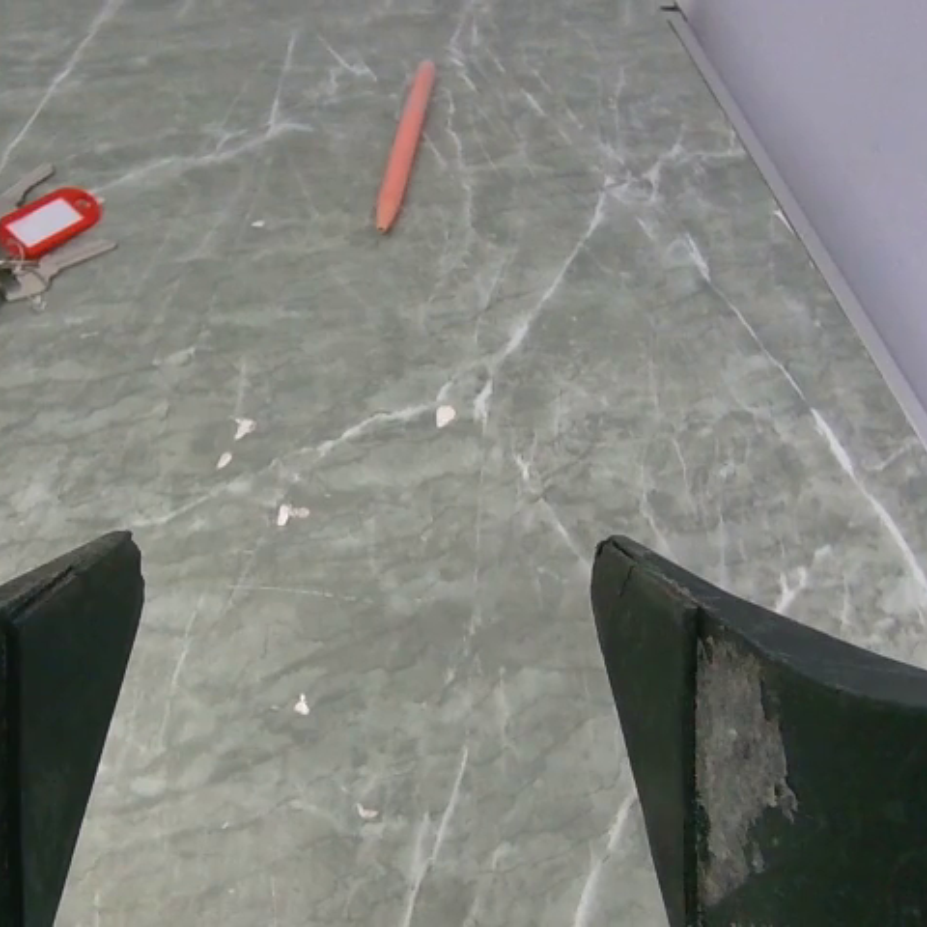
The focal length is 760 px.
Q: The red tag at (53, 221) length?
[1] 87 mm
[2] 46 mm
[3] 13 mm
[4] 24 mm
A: [2] 46 mm
